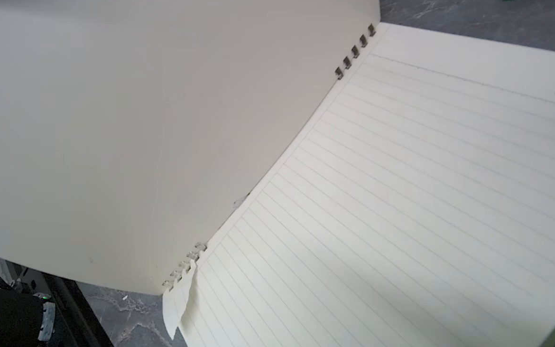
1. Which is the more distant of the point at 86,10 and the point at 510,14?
The point at 510,14.
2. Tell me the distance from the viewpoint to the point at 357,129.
Approx. 228 millimetres.
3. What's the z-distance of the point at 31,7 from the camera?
Approx. 118 millimetres.
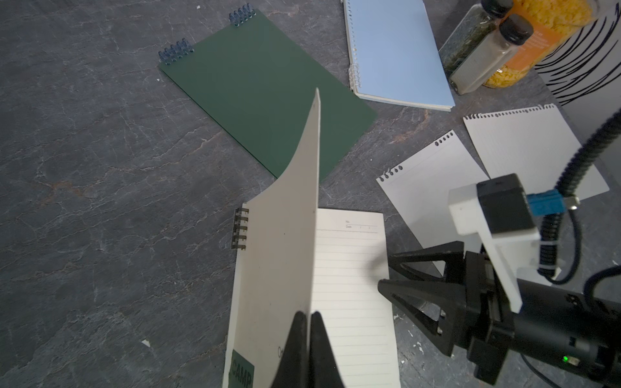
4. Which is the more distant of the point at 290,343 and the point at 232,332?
The point at 232,332.
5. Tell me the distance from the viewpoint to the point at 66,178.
Approx. 232 millimetres.
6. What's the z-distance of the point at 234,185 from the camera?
Approx. 266 millimetres.
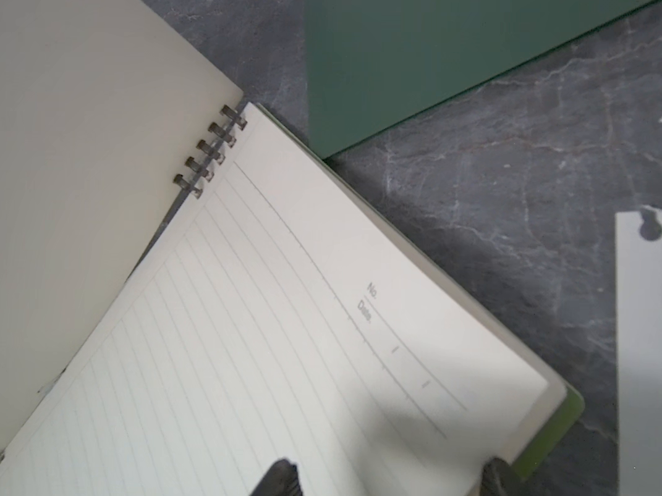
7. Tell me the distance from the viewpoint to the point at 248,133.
Approx. 196 millimetres.
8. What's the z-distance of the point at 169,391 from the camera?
Approx. 177 millimetres.
